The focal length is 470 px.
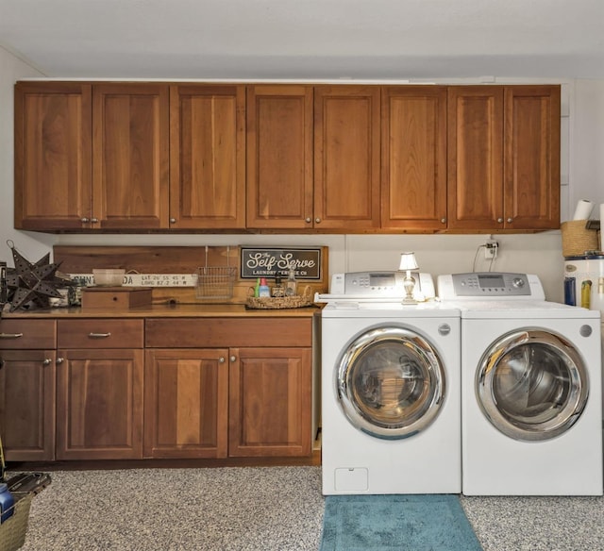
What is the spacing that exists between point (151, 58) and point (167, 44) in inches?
9.1

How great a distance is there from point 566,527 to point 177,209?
2.52 m

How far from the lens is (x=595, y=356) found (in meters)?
2.20

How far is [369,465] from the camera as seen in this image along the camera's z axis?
2.25 m

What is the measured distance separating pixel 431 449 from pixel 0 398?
2.22 m

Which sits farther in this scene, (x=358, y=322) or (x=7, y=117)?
(x=7, y=117)

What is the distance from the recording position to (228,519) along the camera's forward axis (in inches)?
80.7

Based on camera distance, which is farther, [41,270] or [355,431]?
[41,270]

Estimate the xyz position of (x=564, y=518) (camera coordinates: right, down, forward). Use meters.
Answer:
(1.16, 1.07, 2.05)

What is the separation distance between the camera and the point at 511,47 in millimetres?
2680

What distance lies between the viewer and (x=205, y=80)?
306 centimetres

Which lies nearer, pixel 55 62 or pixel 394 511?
pixel 394 511

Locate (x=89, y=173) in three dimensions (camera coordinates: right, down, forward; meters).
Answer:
(-1.28, -0.62, 2.80)

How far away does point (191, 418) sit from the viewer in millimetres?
2482

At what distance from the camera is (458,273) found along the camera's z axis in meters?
3.11

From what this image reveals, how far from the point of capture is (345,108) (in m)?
2.80

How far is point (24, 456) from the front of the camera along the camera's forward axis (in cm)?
243

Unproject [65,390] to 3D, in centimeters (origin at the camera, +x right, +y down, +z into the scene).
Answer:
(-125, 61, 246)

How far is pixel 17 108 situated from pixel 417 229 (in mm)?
2527

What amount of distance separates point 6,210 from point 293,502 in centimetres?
230

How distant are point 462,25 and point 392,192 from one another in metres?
0.94
